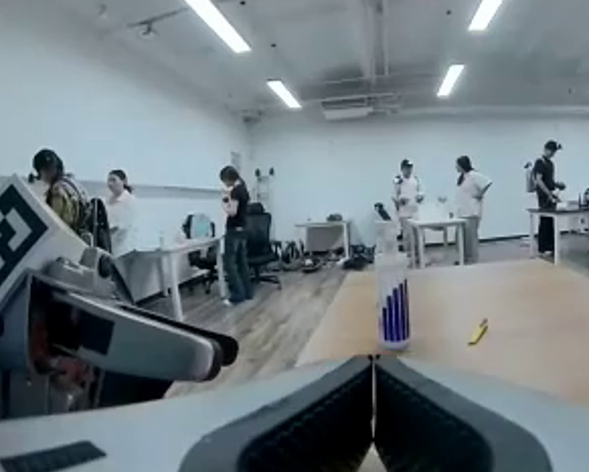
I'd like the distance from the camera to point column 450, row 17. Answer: 3.07 metres
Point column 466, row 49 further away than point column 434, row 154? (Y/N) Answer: N
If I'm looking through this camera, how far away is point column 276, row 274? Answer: 4.70 metres
